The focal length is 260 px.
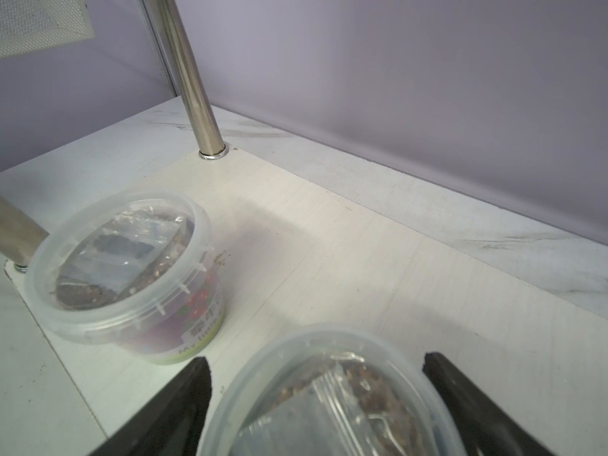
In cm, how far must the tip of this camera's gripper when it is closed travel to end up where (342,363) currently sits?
2.1

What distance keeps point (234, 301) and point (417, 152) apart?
31.8 cm

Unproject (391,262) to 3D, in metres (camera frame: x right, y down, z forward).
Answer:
(0.062, 0.022, 0.178)

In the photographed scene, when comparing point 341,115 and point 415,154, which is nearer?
point 415,154

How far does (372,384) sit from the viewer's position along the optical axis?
0.248 feet

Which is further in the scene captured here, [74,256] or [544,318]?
[544,318]

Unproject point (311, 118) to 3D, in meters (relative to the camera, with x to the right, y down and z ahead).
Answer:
(0.014, -0.176, 0.437)

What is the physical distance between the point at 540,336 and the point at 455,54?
0.267 metres

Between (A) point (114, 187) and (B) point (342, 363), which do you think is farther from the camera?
(A) point (114, 187)

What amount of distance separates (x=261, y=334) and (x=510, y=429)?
0.118 m

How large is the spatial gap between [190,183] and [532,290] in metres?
0.277

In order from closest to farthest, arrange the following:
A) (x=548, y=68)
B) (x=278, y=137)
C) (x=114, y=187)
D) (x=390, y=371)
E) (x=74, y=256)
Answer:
(x=390, y=371)
(x=74, y=256)
(x=548, y=68)
(x=114, y=187)
(x=278, y=137)

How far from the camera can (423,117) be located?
0.325 metres

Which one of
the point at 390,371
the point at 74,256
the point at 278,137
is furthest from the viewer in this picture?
the point at 278,137

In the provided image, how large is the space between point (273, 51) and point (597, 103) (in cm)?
40.1

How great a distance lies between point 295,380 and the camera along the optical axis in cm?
7.7

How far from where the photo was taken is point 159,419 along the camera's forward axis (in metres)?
0.071

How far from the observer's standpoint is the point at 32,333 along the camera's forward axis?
0.227 meters

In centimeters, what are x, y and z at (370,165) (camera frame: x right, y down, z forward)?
(9.7, -8.4, 36.2)

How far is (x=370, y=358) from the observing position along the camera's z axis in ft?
0.256

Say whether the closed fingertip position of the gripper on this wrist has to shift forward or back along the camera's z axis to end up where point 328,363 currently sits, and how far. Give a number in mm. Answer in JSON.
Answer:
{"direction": "back", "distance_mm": 17}

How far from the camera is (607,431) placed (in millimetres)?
112

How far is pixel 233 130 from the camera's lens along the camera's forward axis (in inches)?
17.39

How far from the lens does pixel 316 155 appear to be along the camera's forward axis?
0.382 meters

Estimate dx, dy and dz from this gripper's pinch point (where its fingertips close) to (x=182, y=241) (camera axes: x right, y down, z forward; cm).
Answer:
(-5.8, -4.3, 1.9)

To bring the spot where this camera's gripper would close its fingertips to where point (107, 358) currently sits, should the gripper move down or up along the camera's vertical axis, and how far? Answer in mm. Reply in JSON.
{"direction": "down", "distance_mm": 18}

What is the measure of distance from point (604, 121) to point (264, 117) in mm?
469
